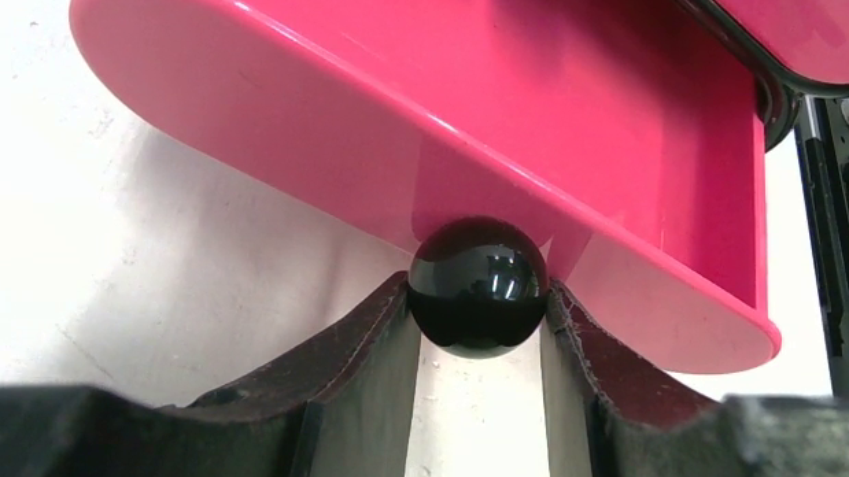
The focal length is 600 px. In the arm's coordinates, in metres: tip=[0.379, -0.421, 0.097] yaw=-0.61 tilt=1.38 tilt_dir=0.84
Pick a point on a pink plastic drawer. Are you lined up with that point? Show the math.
Pink plastic drawer: pixel (376, 36)
Going straight down, the gripper lands at: (480, 288)
Gap right in the image ≈ -0.034 m
Gap up in the image ≈ 0.071 m
Image right, in the arm's axes = (cos(yaw), sin(yaw)) = (cos(-0.61), sin(-0.61)) = (0.820, -0.573)
Image up, in the arm's axes = (-sin(yaw), cos(yaw)) = (0.573, 0.820)
Move = gap right * image right + gap up * image up = -0.034 * (0.820, -0.573) + 0.071 * (0.573, 0.820) = (0.013, 0.078) m
New position = tip + move = (0.379, -0.421) + (0.013, 0.078) = (0.392, -0.343) m
Length of the move = sqrt(0.013^2 + 0.078^2) = 0.079 m
Lined up (within 0.02 m)? 0.079 >= 0.02, so no
